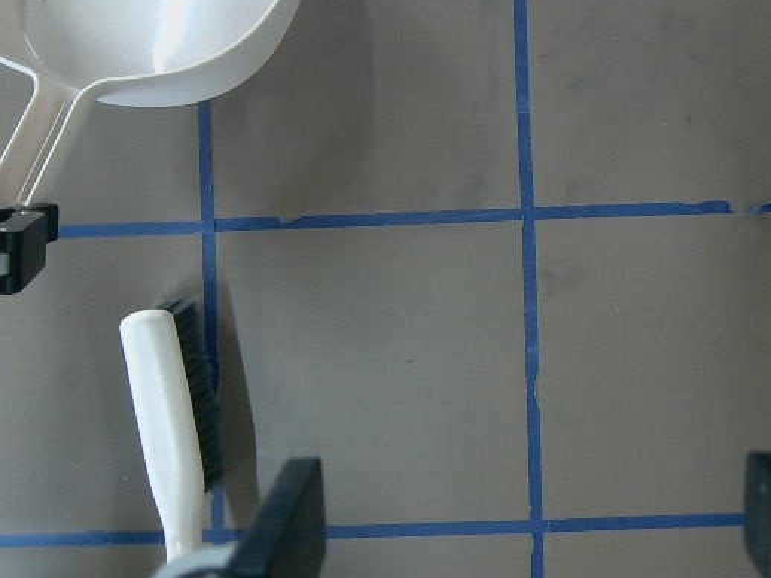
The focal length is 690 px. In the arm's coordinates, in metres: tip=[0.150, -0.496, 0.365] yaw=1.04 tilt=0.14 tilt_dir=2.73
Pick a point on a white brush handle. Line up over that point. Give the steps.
White brush handle: pixel (151, 340)
Spot straight below the gripper: (506, 320)
Error right in the picture ≈ -0.245 m
Error up in the picture ≈ -0.006 m
Picture right, in the arm's axes = (cos(yaw), sin(yaw)) = (cos(1.04), sin(1.04)) = (0.506, 0.862)
Picture up, in the arm's axes = (-sin(yaw), cos(yaw)) = (-0.862, 0.506)
Move = error right · picture right + error up · picture up = -0.245 · (0.506, 0.862) + (-0.006) · (-0.862, 0.506) = (-0.119, -0.214) m
New position = tip + move = (0.150, -0.496) + (-0.119, -0.214) = (0.031, -0.710) m
Distance to move = √((-0.119)² + (-0.214)²) = 0.245 m
Lined up before the move (within 0.02 m)? 0.245 ≥ 0.02, so no
